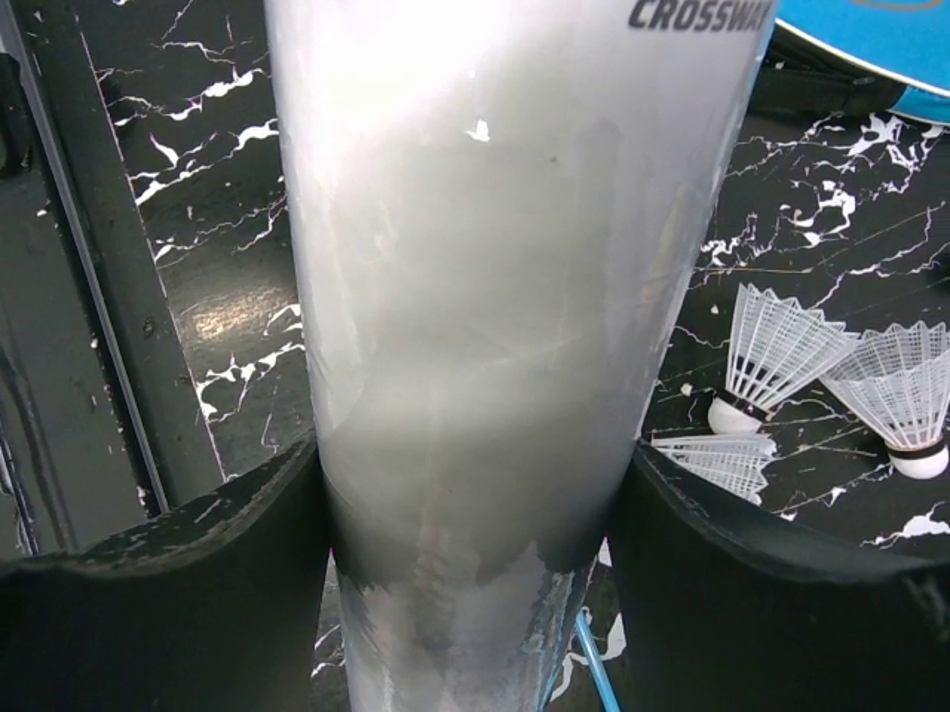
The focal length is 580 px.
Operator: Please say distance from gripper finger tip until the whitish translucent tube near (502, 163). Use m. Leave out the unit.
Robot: 0.096
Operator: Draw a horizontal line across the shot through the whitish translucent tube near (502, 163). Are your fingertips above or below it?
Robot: below
